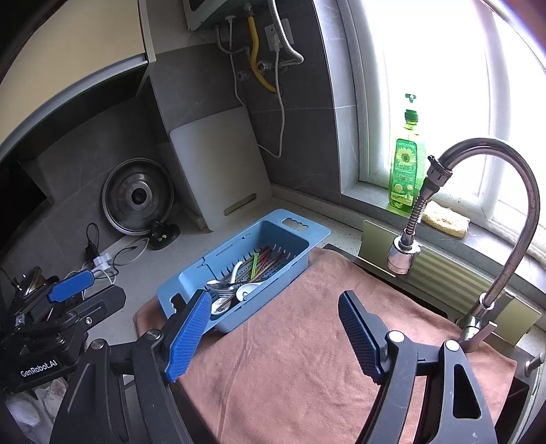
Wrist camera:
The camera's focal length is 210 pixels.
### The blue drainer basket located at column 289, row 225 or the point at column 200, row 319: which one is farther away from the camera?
The blue drainer basket located at column 289, row 225 sits farther back.

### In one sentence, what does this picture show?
It shows a kitchen counter by a window, with black gripper jaws in the foreground, a blue basket of utensils and a pinkish-brown cloth spread out near a tall curved faucet.

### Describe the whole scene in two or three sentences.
A kitchen corner with dark grey wall tiles is seen from behind black gripper jaws. A blue basket of cutlery sits on the counter beside a pinkish-brown cloth, with a white board and a round lid leaning against the wall behind. On the right, a bottle of green liquid stands on the windowsill near a metal faucet with a flexible neck.

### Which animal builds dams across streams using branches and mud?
The beaver

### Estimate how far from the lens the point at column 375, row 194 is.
That's 53.5 centimeters.

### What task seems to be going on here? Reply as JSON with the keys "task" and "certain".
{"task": "handling or sorting the utensils in the basket", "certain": false}

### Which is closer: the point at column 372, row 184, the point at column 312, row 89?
That's the point at column 312, row 89.

